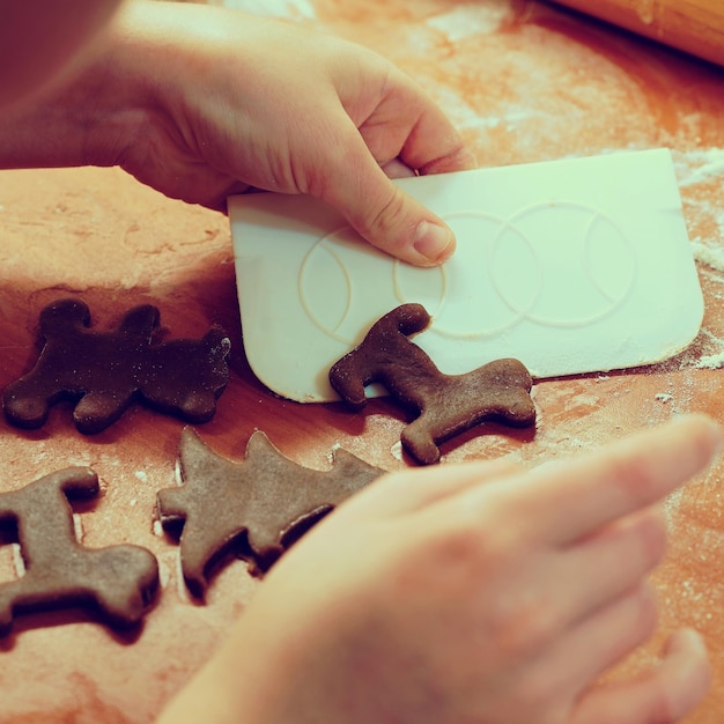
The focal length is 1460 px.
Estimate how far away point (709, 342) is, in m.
0.454
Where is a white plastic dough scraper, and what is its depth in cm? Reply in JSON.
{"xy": [496, 281], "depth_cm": 45.8}
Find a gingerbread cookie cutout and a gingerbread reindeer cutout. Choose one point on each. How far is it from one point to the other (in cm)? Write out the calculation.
Gingerbread cookie cutout: at (250, 502), depth ≈ 40.3 cm
Gingerbread reindeer cutout: at (431, 385), depth ≈ 43.4 cm
Gap across the image ≈ 6.1 cm
Depth gap = 43.4 - 40.3 = 3.1 cm
Total distance = sqrt(gap across the image^2 + depth gap^2) = sqrt(6.1^2 + 3.1^2) = 6.8 cm
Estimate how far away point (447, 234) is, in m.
0.456
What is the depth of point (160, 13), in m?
0.460
